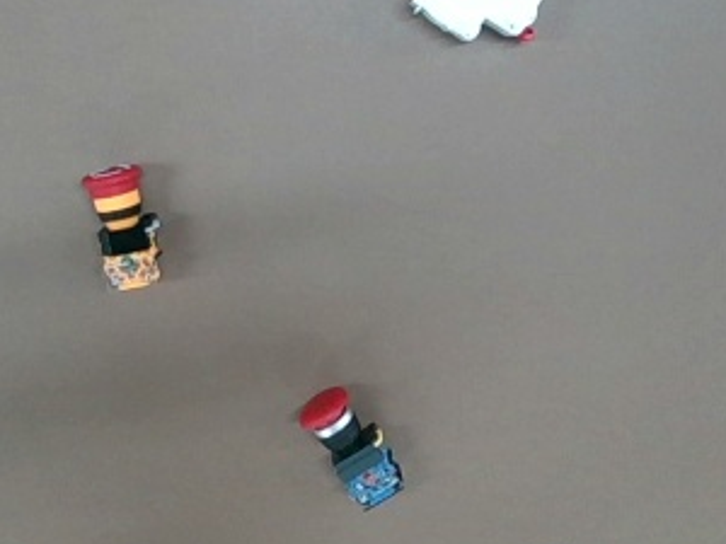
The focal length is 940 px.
- how far apart the red-capped button @ 356,453 and pixel 630,146
[centimetres] Return JSON.
- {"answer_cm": 26.8}
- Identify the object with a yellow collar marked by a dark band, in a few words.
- A red-capped push-button switch
- The red-capped button @ 356,453 — depth (centimetres)? Return JSON.
- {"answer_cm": 62.5}
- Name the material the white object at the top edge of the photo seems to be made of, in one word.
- Plastic
- What distance separates pixel 630,146 from the camera (centimetres)? Return JSON.
- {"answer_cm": 61.1}
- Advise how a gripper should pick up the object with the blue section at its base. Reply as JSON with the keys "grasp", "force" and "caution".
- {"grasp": "close the jaws across the narrow middle of the body", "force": "gentle to moderate", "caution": "avoid pressing on the red cap or bending the small parts on the side"}
